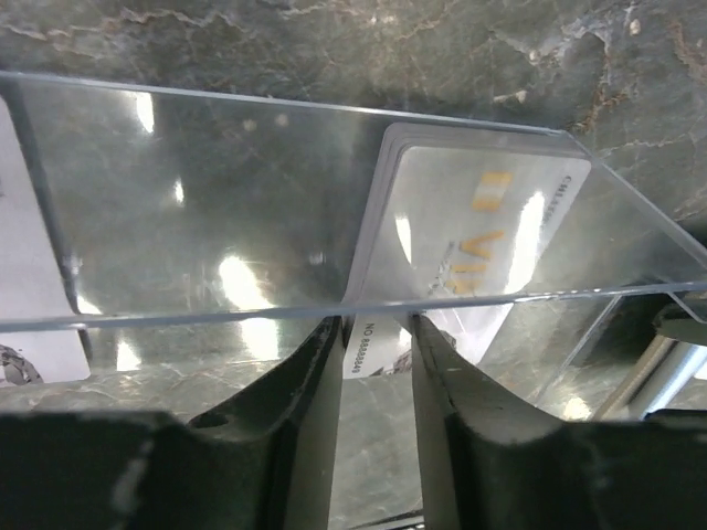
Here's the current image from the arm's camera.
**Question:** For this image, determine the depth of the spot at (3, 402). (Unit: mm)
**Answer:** The depth is 152 millimetres.

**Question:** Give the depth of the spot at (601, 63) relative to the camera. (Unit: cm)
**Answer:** Somewhere near 11.8 centimetres.

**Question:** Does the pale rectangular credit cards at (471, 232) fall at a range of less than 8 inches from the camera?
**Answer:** Yes

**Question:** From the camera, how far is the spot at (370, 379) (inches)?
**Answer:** 7.6 inches or so.

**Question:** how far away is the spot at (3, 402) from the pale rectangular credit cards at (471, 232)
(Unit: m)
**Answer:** That's roughly 0.151 metres.

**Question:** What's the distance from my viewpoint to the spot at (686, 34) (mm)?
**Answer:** Approximately 118 millimetres.

